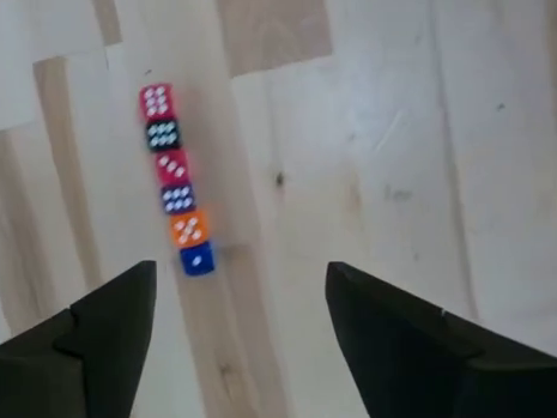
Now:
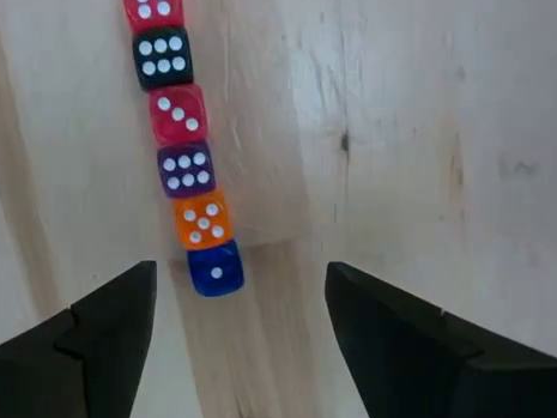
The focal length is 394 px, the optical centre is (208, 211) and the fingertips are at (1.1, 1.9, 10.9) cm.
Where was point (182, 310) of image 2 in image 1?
[178, 285]
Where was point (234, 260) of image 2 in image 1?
[208, 253]
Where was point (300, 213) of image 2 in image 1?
[253, 225]
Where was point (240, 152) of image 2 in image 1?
[212, 186]
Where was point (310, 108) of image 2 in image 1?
[256, 159]
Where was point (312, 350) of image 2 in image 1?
[266, 316]
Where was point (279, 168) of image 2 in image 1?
[238, 195]
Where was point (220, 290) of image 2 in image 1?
[200, 271]
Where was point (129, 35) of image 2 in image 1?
[144, 120]
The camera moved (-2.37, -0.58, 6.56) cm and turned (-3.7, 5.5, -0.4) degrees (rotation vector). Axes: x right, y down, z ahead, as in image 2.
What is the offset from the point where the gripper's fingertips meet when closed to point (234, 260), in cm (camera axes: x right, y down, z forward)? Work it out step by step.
In image 1: (208, 253)
Lens distortion: small
With the camera's turn undone = (208, 253) rotated by (3.7, -5.5, 0.4) degrees = (170, 227)
Shift in x = 170 - 234 = -64 px
Pixels from centre = 170 - 208 = -38 px
Depth = (focal length * move right - pixels from centre * move ahead) / shift = (394 * (-2.37) - (-38) * 6.56) / (-64) = (-933.78 - (-249.28)) / (-64) = -684.5 / (-64) = 10.7 cm
Right of the camera = (x - centre x) * depth / focal length = (234 - 208) * 10.7 / 394 = 0.7 cm
Down from the camera = (y - centre y) * depth / focal length = (260 - 211) * 10.7 / 394 = 1.3 cm
Offset = (right, down, depth) - fingertips = (0.7, 1.3, 10.7) - (1.1, 1.9, 10.9) = (-0.4, -0.6, -0.2) cm
Is that point where the fingertips would close? yes
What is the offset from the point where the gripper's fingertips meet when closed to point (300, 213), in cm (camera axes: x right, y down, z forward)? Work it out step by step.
In image 1: (253, 225)
Lens distortion: small
With the camera's turn undone = (253, 225) rotated by (3.7, -5.5, 0.4) degrees = (215, 200)
Shift in x = 215 - 300 = -85 px
Pixels from centre = 215 - 208 = 7 px
Depth = (focal length * move right - pixels from centre * move ahead) / shift = (394 * (-2.37) - 7 * 6.56) / (-85) = (-933.78 - 45.92) / (-85) = -979.7 / (-85) = 11.5 cm
Right of the camera = (x - centre x) * depth / focal length = (300 - 208) * 11.5 / 394 = 2.7 cm
Down from the camera = (y - centre y) * depth / focal length = (213 - 211) * 11.5 / 394 = 0.1 cm
Offset = (right, down, depth) - fingertips = (2.7, 0.1, 11.5) - (1.1, 1.9, 10.9) = (1.6, -1.8, 0.6) cm
Is that point where the fingertips would close? maybe
